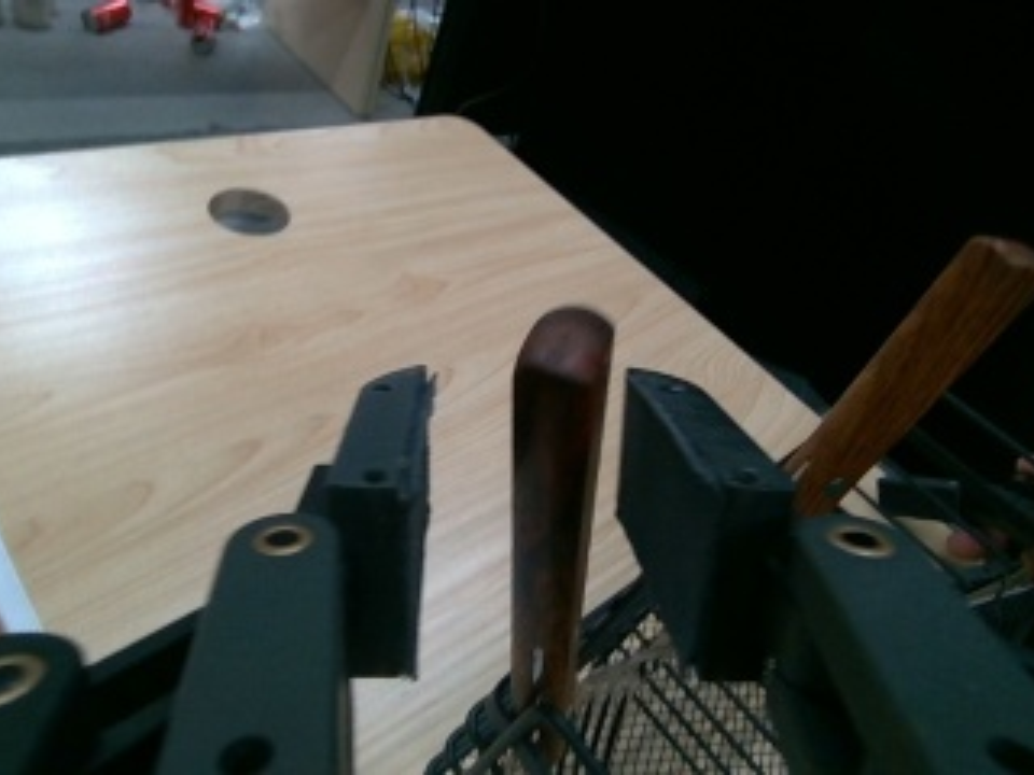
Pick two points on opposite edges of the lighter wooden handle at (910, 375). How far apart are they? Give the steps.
True size ≈ 1.5 cm
Opposite edges: (881, 349), (936, 399)
Apparent size = √((936 − 881)² + (399 − 349)²) = 74 px
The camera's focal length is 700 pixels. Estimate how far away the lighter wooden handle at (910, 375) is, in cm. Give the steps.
Distance = focal length × true size / apparent size = 700 × 1.5 / 74 = 14.2 cm
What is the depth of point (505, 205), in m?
0.527
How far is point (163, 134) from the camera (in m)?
1.640
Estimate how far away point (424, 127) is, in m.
0.577
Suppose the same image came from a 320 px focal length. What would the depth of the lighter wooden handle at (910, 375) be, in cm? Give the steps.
Distance = focal length × true size / apparent size = 320 × 1.5 / 74 = 6.5 cm
